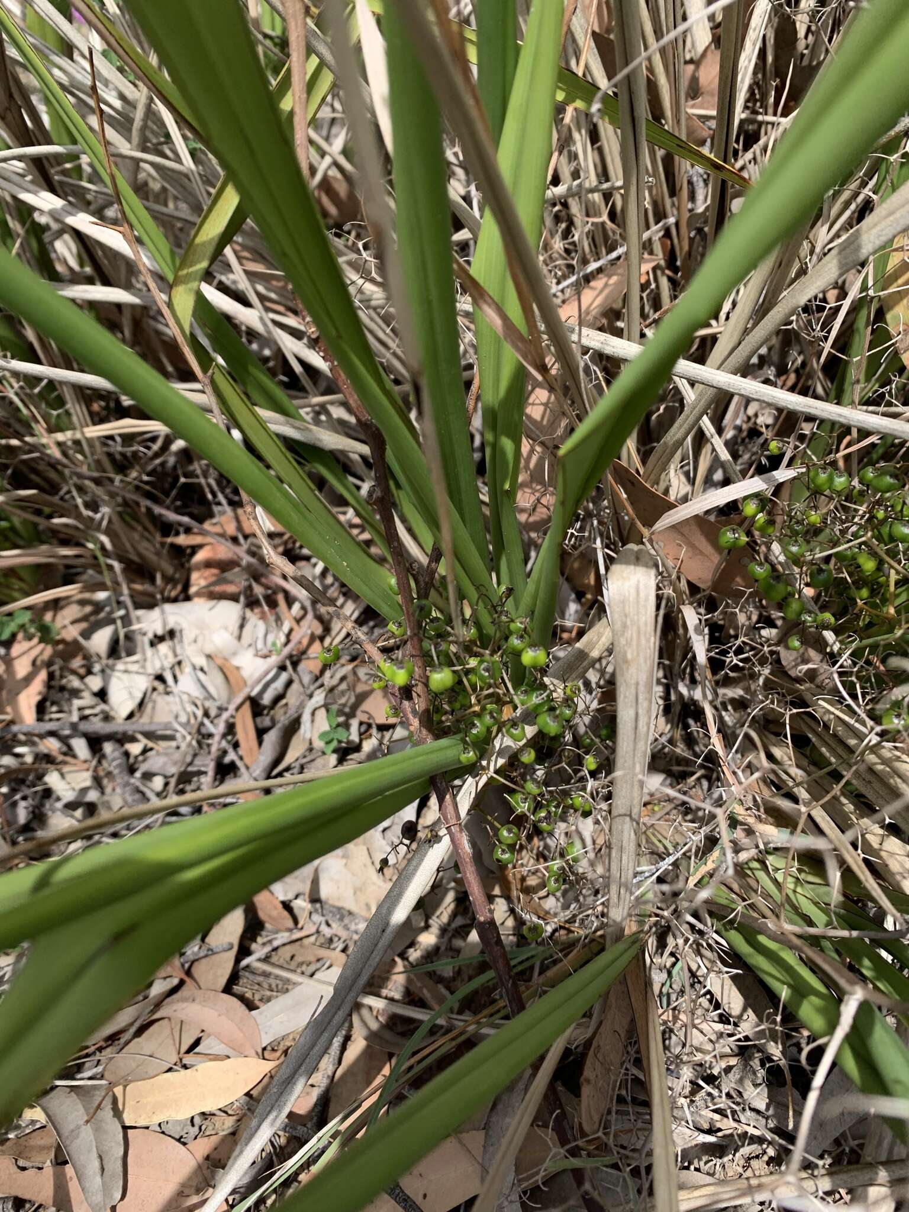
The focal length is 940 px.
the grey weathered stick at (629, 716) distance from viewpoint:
405 mm
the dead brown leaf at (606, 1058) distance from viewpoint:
481 mm
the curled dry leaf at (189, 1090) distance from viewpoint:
532 mm
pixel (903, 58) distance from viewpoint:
258 mm
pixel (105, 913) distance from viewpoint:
278 mm
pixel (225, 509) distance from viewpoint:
721 mm
